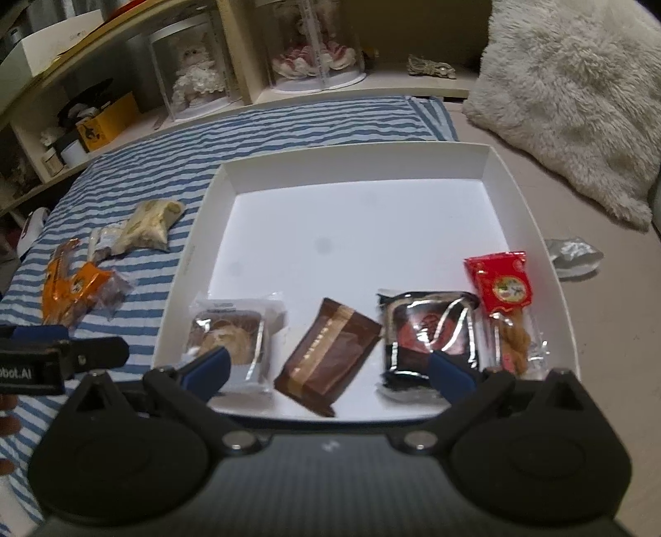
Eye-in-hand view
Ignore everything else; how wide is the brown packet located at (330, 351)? It measures about 5.1 cm.
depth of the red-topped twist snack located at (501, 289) About 22.5 cm.
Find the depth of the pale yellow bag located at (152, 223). The camera is 32.3 cm from the pale yellow bag located at (152, 223).
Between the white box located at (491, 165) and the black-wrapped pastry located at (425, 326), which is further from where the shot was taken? Probably the white box.
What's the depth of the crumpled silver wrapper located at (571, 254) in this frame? Approximately 26.1 cm.
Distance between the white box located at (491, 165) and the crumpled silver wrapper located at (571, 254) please roughly 13.8 cm
